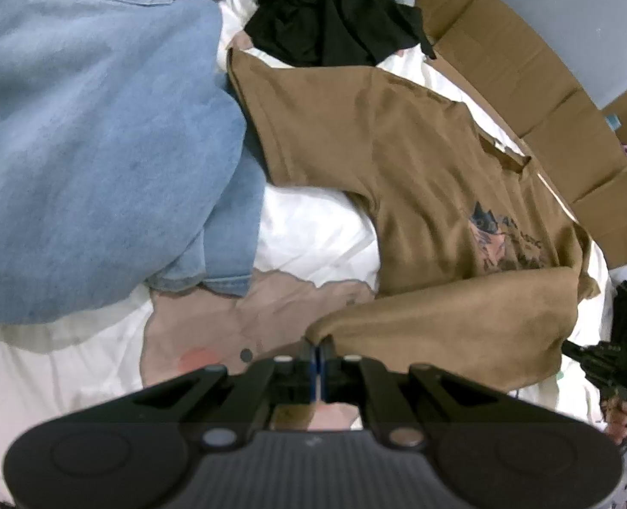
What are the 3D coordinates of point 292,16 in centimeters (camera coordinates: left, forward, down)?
(2.9, 34.9, -33.0)

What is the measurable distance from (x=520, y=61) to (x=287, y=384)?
757mm

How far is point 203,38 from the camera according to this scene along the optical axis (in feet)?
0.58

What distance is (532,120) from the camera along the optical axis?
1.806ft

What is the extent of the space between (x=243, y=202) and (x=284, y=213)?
0.138 ft

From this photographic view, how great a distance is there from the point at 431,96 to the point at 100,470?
536mm

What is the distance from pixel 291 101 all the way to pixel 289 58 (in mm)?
107

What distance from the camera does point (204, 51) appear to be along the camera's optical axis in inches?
6.99

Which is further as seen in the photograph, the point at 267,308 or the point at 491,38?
the point at 491,38

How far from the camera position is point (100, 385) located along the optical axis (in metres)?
0.19

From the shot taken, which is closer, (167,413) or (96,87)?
(167,413)

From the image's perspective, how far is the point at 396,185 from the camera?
345 millimetres

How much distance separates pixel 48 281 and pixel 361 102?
0.37 metres

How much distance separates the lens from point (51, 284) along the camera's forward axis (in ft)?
0.44

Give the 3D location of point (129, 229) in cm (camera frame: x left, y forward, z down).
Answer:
(10.7, 16.3, -1.5)

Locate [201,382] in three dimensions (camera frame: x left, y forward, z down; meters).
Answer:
(0.032, 0.081, 0.036)

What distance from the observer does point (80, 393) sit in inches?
7.16

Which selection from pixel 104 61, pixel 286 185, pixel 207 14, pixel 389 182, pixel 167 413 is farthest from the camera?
pixel 389 182

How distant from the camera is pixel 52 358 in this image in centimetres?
18.0

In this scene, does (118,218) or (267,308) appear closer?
(118,218)

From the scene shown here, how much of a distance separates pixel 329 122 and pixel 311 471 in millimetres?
338

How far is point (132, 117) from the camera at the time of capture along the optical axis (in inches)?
6.02

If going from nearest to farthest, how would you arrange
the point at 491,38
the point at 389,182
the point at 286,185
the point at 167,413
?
the point at 167,413, the point at 286,185, the point at 389,182, the point at 491,38
